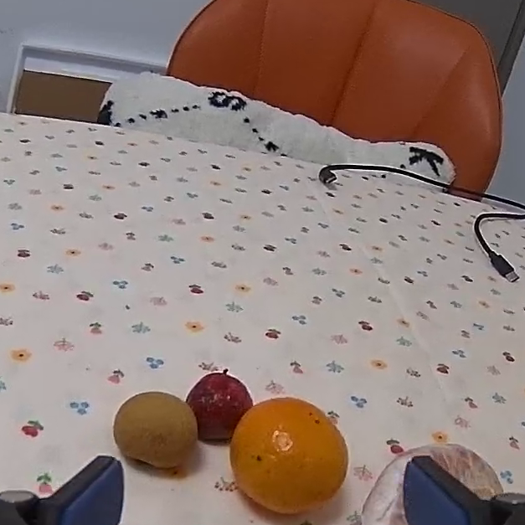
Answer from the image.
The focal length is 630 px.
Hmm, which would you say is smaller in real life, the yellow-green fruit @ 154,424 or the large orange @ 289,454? yellow-green fruit
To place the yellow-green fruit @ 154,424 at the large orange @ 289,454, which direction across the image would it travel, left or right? right
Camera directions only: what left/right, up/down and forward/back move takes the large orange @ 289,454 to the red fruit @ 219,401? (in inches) left 0.9, up 0.5 and forward 1.1
